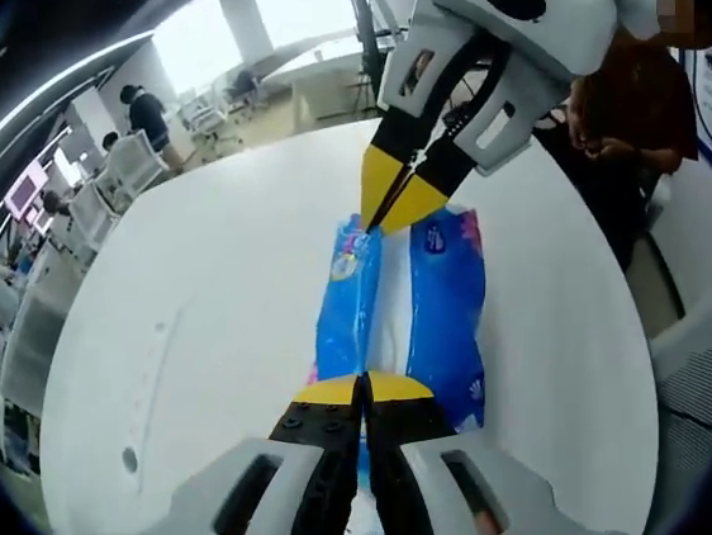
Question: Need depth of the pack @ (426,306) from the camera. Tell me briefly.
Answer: Close to 12.6 cm.

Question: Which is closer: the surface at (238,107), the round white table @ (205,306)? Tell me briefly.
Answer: Pretty sure it's the round white table @ (205,306).

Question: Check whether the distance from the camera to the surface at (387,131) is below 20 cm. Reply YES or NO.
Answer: YES

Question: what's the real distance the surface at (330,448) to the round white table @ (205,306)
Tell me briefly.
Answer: That's roughly 30.9 cm.

